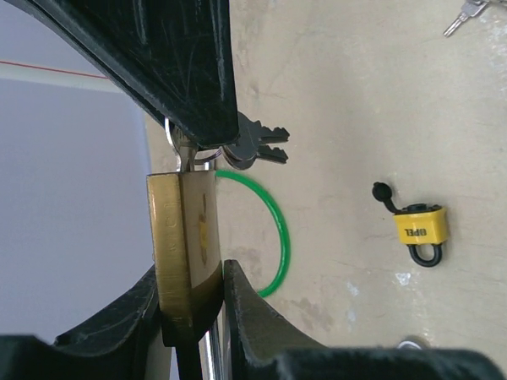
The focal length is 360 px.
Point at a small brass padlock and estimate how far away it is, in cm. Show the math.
Location: (420, 219)
Edges: (397, 228), (437, 205)
Size in pixels = sqrt((437 - 397)^2 + (228 - 205)^2) = 46 px
True size: about 4.5 cm
Distance from the camera = focal length * true size / size in pixels = 360 * 4.5 / 46 = 35.2 cm
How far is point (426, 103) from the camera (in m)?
0.387
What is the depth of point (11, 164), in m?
0.690
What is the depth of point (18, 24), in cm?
73.2
